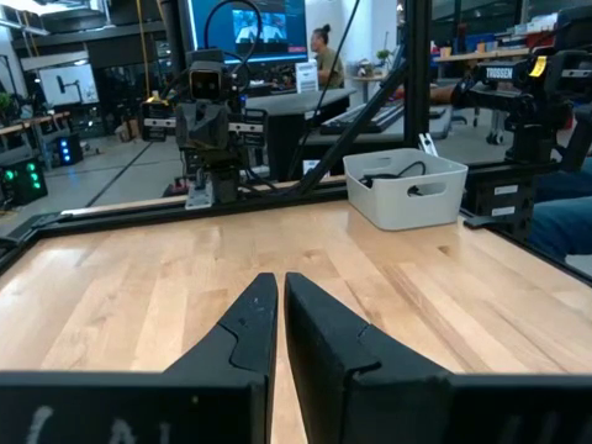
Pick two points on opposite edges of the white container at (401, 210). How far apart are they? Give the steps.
True size: about 19.0 cm
Edge pixels: (348, 195), (463, 181)
Size in the image = sqrt((463 - 348)^2 + (195 - 181)^2) = 116 px
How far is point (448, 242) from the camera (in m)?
0.539
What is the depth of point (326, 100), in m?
1.168
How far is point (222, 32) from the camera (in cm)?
113.5
